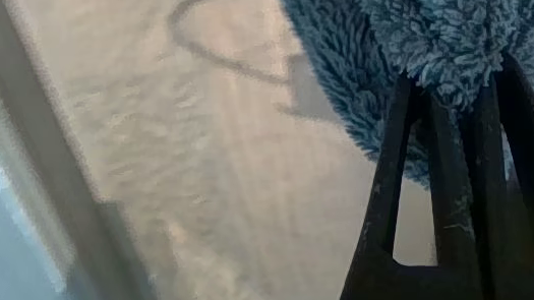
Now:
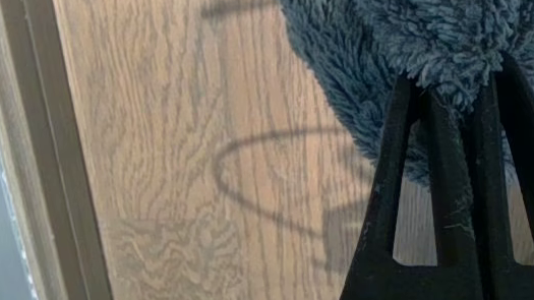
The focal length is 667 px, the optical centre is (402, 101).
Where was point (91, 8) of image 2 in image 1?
out of view
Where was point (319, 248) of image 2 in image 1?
[285, 94]
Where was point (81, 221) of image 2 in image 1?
[27, 83]
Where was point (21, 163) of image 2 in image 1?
out of view
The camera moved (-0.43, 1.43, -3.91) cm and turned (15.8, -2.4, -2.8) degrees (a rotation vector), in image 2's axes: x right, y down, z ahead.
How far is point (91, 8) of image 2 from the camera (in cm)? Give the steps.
In image 1: out of view, so can't triangulate
Depth by eye ≈ 47.3 cm
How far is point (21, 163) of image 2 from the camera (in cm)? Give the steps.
In image 1: out of view, so can't triangulate
Depth by eye ≈ 45.2 cm
